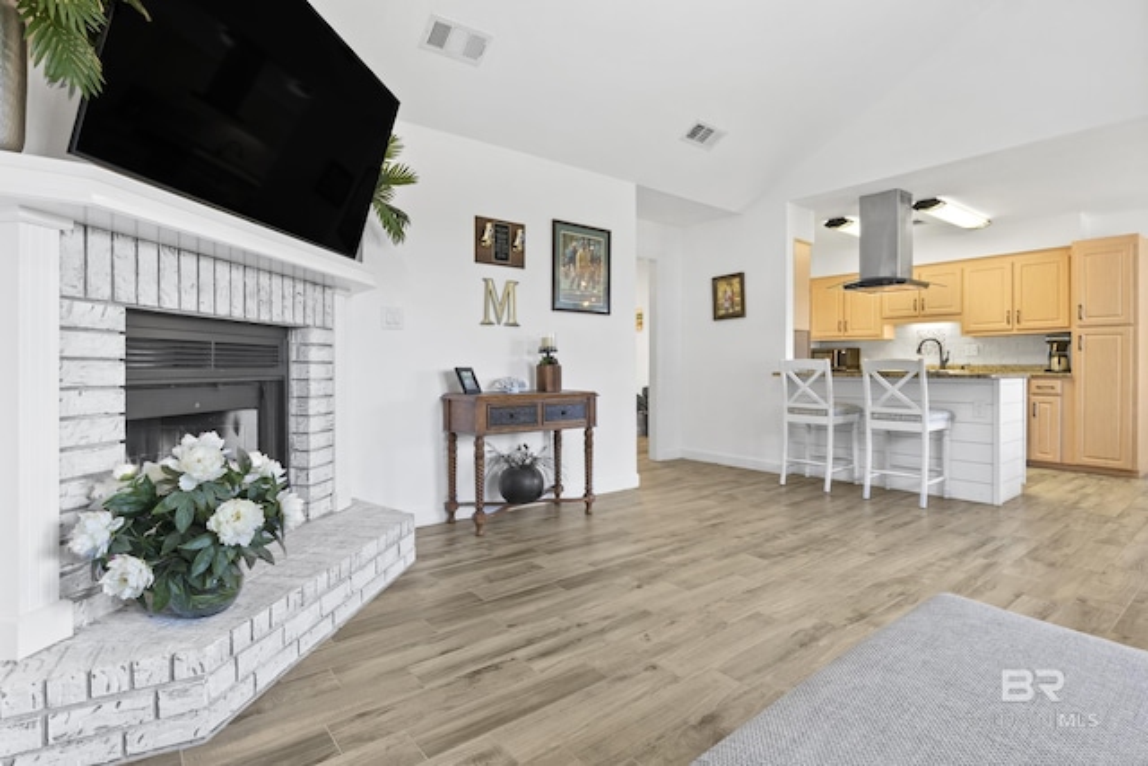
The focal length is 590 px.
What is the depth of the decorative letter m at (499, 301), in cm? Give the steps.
Edge pixels: (491, 278), (491, 325)
Physical span ≈ 30.9 cm
Span in pixels = 325 - 278 = 47 px
Distance from the camera = focal length × physical span / span in pixels = 590 × 30.9 / 47 = 387.9 cm
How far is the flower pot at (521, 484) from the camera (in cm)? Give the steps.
Edge pixels: (498, 484), (544, 484)
Physical span ≈ 28.0 cm
Span in pixels = 544 - 498 = 46 px
Distance from the camera = focal length × physical span / span in pixels = 590 × 28.0 / 46 = 359.1 cm
